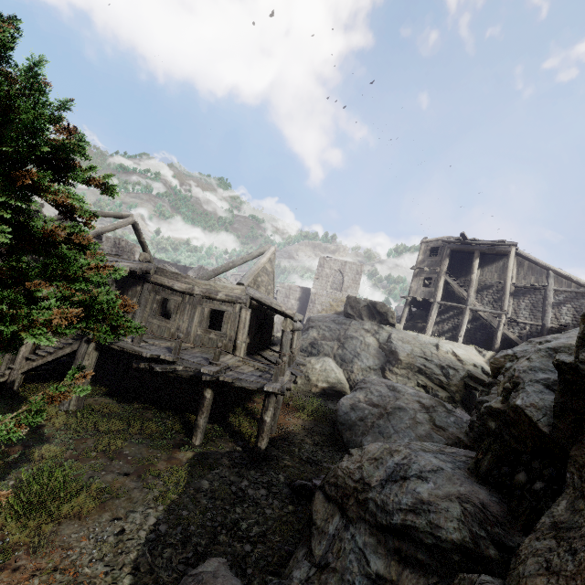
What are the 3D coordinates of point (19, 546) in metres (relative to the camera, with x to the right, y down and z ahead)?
(-4.85, 4.51, 5.20)

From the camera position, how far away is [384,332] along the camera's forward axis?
837 inches

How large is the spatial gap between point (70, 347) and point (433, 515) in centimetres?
1215

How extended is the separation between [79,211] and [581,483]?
6.76 meters

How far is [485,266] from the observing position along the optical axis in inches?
993

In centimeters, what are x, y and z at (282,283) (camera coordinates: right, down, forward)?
(-135, -122, 4112)

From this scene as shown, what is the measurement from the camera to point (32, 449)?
25.2 feet

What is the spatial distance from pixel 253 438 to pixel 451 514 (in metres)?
8.42

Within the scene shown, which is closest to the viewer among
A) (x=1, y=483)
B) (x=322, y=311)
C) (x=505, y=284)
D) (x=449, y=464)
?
(x=449, y=464)

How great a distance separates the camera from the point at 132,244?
29984 mm

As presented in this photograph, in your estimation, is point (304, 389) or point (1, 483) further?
point (304, 389)

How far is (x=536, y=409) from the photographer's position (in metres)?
3.95

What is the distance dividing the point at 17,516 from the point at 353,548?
620 centimetres

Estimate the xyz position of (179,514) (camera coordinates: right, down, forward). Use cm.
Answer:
(-258, 507, 670)

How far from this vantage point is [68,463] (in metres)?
7.54

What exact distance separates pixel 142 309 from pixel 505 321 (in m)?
25.9

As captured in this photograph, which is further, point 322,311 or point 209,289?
point 322,311

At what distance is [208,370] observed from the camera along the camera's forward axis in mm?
9578

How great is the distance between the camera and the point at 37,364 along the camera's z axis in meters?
10.8

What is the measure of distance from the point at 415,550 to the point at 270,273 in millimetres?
15151

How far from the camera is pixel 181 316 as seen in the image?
13039 mm

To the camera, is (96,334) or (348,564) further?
(348,564)

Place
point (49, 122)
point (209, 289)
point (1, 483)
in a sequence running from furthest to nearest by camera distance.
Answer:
point (209, 289) → point (1, 483) → point (49, 122)
